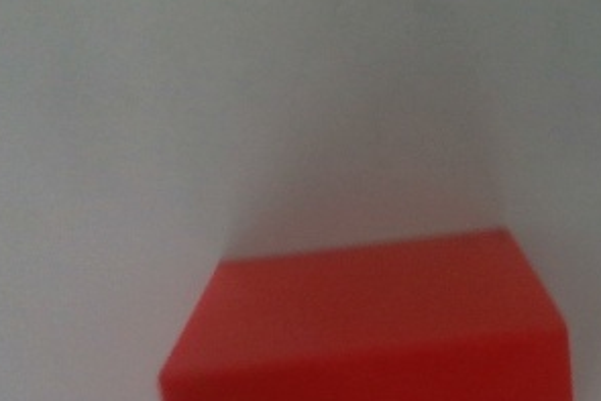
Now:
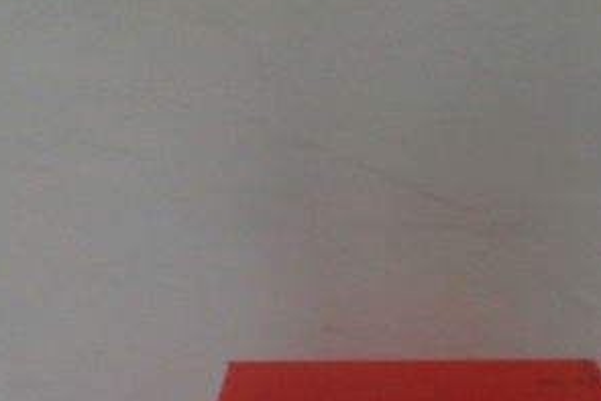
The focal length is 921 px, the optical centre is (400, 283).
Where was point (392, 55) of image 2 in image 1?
out of view
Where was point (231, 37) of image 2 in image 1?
out of view
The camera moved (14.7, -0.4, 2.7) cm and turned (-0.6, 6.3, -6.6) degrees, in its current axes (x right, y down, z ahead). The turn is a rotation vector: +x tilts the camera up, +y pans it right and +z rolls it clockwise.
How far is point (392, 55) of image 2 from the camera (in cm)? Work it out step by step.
In image 1: out of view, so can't triangulate
Depth ~ 15.0 cm
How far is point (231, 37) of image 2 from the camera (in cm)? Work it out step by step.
In image 1: out of view, so can't triangulate
Depth ~ 14.8 cm
